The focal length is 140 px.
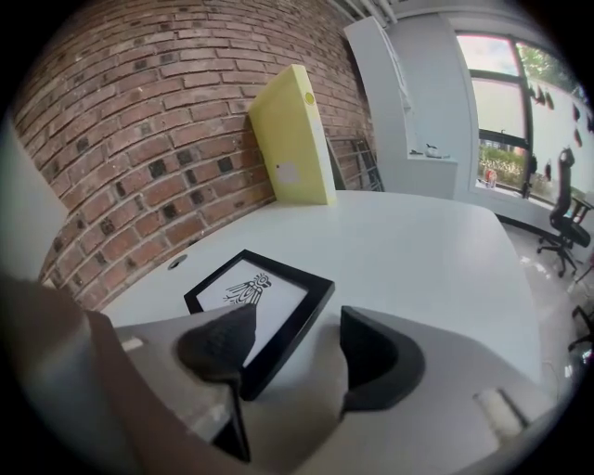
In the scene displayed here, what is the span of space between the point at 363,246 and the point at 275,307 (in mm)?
133

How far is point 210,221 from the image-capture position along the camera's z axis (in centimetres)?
37.2

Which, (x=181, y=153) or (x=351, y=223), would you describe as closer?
(x=351, y=223)

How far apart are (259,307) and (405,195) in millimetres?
373

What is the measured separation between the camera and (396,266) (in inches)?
5.28

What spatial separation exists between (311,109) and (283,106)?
7.4 centimetres

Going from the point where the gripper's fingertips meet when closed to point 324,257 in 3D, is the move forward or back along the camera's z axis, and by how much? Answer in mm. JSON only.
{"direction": "forward", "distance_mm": 73}

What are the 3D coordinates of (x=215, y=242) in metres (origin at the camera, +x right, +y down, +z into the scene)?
(-0.201, 0.016, 0.311)

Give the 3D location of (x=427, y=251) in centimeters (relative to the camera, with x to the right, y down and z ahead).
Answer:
(15.7, 2.0, 13.6)

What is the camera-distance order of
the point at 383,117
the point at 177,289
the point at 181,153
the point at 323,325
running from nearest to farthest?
1. the point at 323,325
2. the point at 177,289
3. the point at 181,153
4. the point at 383,117

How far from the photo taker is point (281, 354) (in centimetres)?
8.1

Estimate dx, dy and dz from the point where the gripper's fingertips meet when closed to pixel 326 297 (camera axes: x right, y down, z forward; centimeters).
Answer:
(3.2, 0.3, 1.4)

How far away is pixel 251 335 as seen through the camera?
79 mm

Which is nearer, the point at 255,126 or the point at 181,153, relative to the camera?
the point at 181,153

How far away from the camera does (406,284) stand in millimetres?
113

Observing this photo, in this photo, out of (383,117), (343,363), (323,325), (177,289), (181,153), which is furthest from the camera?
(383,117)

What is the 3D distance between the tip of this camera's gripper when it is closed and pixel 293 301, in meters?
0.017

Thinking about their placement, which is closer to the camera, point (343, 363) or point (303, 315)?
point (343, 363)

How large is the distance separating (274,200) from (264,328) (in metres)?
0.458

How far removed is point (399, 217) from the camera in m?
0.213

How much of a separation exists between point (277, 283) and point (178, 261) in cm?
29.9

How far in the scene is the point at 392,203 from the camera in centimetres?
26.4

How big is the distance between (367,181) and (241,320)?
3.324ft

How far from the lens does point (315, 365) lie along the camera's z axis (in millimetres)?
78

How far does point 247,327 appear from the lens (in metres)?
0.075

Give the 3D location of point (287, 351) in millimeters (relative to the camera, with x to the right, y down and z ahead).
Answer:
(-9, 84, 85)

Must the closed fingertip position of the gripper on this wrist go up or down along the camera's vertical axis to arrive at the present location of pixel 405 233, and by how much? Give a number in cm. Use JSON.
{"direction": "up", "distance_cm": 5.7}
